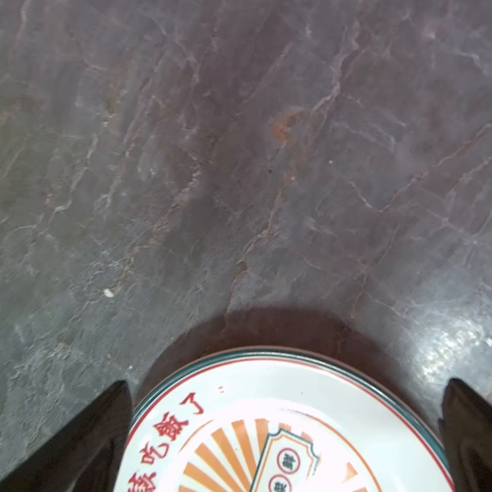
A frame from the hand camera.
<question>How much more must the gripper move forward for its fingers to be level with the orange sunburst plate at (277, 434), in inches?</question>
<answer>1.3</answer>
